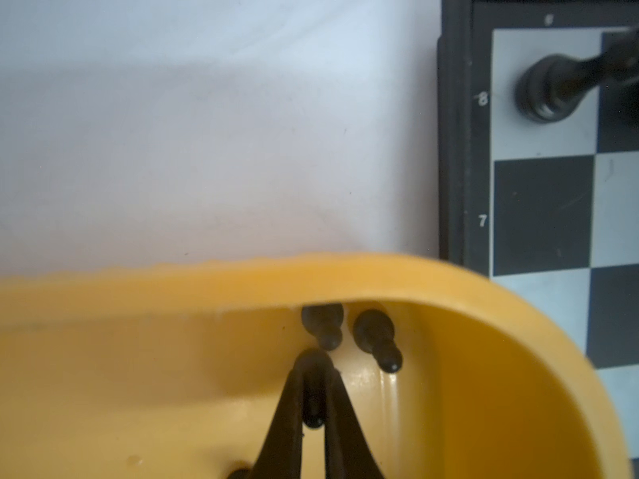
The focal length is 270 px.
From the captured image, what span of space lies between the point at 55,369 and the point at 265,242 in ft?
0.284

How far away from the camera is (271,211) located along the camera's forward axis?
0.329ft

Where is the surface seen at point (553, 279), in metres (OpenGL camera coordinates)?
(0.079, -0.013, -0.093)

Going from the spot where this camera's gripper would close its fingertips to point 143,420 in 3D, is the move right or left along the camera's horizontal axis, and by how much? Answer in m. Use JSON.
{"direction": "left", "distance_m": 0.064}

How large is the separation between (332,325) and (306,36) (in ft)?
0.309

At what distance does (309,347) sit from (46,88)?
0.409ft

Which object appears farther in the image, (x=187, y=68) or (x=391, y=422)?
(x=391, y=422)

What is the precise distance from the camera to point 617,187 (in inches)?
3.59

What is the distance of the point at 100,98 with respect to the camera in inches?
3.54

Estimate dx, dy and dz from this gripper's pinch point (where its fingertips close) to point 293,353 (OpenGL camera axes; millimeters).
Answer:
(-8, 8, -10)

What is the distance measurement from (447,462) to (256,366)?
0.243ft

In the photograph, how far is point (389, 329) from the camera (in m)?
0.100

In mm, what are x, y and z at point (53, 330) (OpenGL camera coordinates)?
(-95, -30, -95)

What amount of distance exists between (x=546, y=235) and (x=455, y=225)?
0.108ft

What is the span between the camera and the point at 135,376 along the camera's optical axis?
0.100 metres

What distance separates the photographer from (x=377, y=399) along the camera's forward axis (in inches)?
4.33

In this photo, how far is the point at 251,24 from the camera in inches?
3.61

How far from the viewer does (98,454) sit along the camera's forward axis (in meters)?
0.102

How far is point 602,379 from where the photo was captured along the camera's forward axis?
0.100 metres

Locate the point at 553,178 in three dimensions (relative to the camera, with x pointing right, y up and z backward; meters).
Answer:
(0.076, 0.019, -0.089)

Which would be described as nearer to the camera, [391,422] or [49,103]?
[49,103]

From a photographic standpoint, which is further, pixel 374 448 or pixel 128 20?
pixel 374 448

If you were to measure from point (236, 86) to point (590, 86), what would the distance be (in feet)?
0.338

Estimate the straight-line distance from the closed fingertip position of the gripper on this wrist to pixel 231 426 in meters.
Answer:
0.039

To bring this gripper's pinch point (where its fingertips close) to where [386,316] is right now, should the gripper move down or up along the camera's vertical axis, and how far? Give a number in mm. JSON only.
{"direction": "up", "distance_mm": 21}
